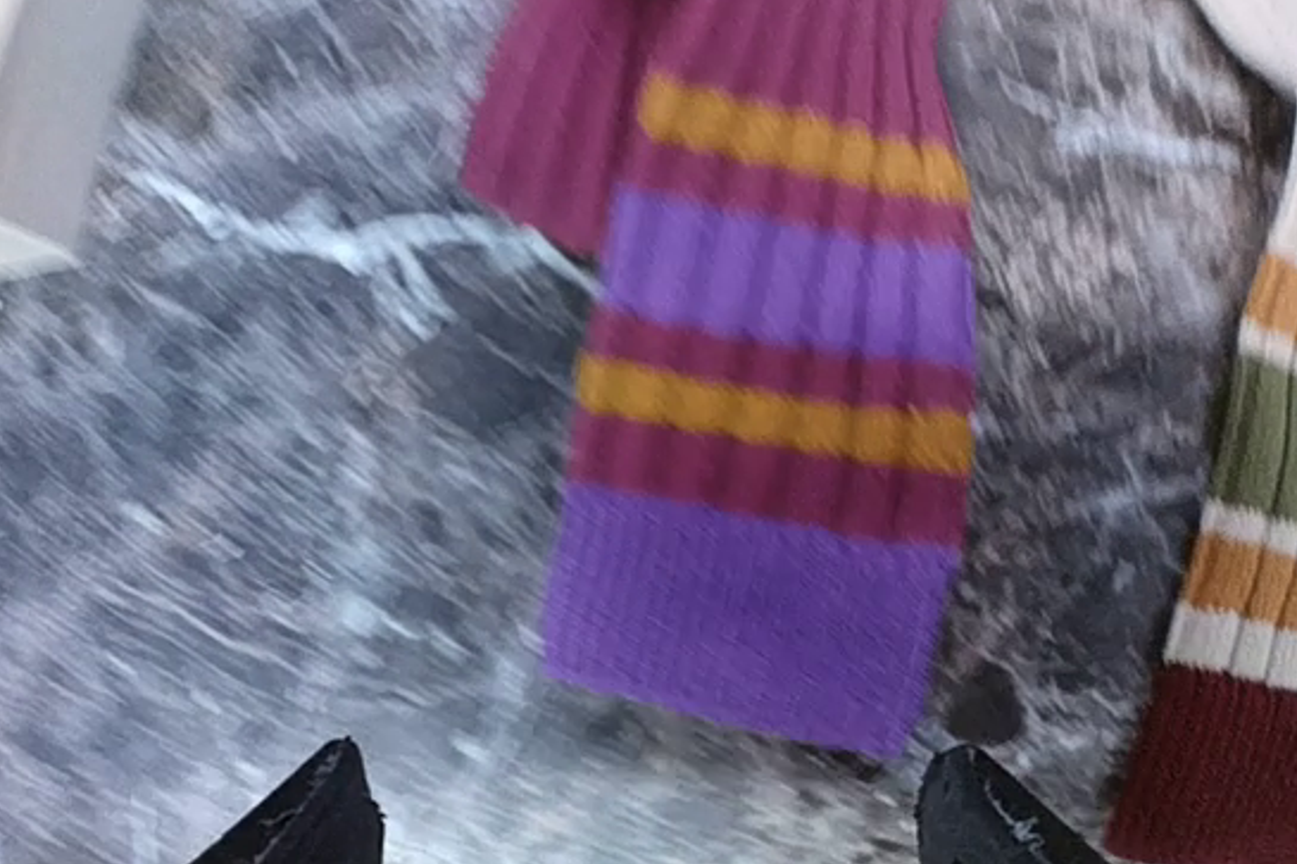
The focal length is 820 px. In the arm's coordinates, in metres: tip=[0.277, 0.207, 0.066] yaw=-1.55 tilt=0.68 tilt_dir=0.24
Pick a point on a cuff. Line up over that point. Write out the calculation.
Cuff: at (1260, 781)
Where the gripper would land: (706, 716)
Offset right in the image ≈ 0.113 m
Offset up in the image ≈ -0.022 m
Image right, in the arm's axes = (cos(yaw), sin(yaw)) = (cos(-1.55), sin(-1.55)) = (0.021, -1.000)
Image up, in the arm's axes = (-sin(yaw), cos(yaw)) = (1.000, 0.021)
Move = offset right * image right + offset up * image up = 0.113 * (0.021, -1.000) + (-0.022) * (1.000, 0.021) = (-0.020, -0.113) m
New position = tip + move = (0.277, 0.207) + (-0.020, -0.113) = (0.257, 0.094) m
Length of the move = sqrt((-0.020)^2 + (-0.113)^2) = 0.115 m
Lined up to begin with (within 0.02 m)? 0.115 >= 0.02, so no
